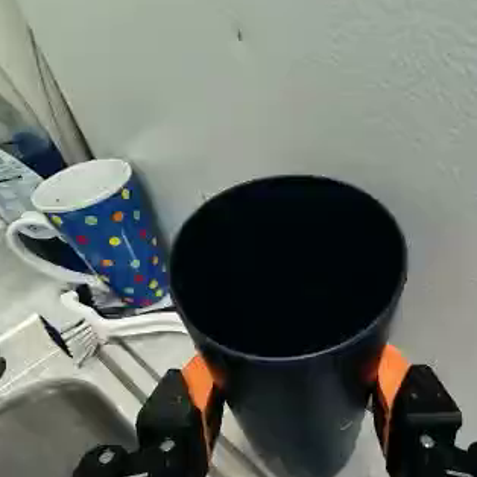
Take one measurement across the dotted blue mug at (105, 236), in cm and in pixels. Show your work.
Actual size: about 13.1 cm
Edges: (26, 264), (156, 220)
Apparent size = sqrt((156 - 26)^2 + (264 - 220)^2) = 137 px
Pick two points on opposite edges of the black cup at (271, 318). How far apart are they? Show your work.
Actual size: about 10.7 cm
Edges: (240, 422), (315, 176)
Apparent size = sqrt((315 - 240)^2 + (422 - 176)^2) = 257 px
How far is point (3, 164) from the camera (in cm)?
33.2
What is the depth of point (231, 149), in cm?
22.8
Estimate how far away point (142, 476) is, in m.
0.116
